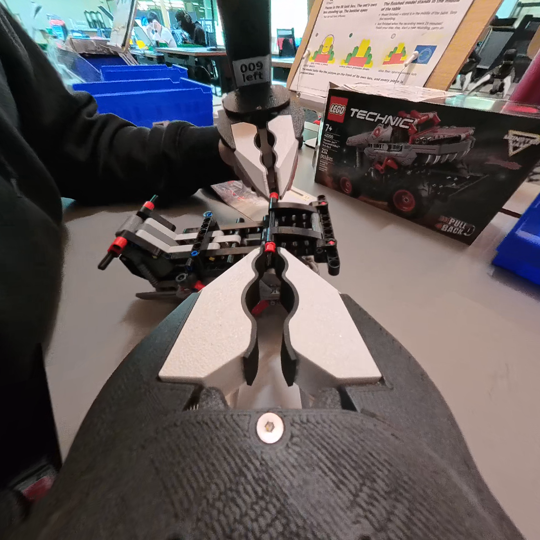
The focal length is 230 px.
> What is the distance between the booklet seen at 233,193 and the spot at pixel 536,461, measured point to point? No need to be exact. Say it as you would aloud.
four hundred nineteen millimetres
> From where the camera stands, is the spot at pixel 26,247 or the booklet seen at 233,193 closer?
the spot at pixel 26,247
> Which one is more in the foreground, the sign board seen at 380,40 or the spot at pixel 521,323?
the spot at pixel 521,323
